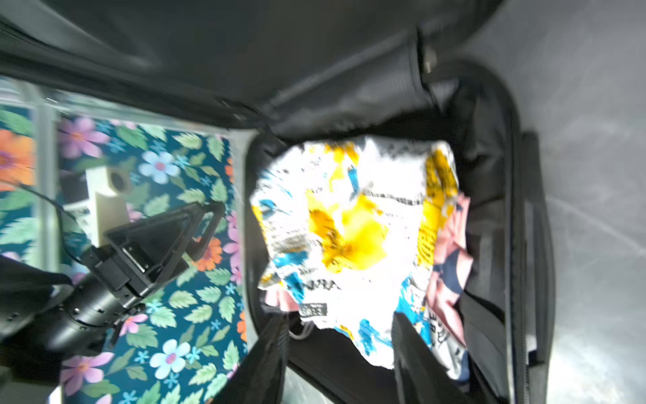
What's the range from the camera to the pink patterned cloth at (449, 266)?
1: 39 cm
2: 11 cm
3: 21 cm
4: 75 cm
3
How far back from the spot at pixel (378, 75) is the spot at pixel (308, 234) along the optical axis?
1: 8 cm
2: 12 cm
2
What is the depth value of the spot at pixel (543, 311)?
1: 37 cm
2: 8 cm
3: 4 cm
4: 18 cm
4
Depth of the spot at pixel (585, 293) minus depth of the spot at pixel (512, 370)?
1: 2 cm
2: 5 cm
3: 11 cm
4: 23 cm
2
